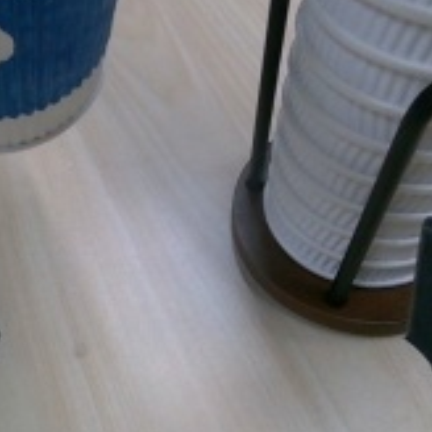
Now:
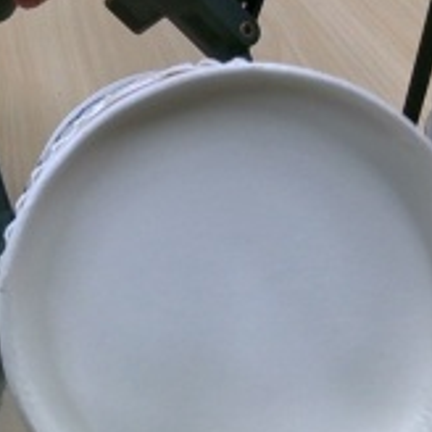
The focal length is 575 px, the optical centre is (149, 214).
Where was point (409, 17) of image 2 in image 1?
out of view
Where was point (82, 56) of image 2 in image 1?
out of view
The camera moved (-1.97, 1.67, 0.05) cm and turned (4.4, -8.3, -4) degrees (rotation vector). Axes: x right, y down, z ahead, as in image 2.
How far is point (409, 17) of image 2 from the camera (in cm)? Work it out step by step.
In image 1: out of view, so can't triangulate
Depth by eye ≈ 35.8 cm
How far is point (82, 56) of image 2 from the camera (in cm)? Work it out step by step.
In image 1: out of view, so can't triangulate
Depth by eye ≈ 37.8 cm
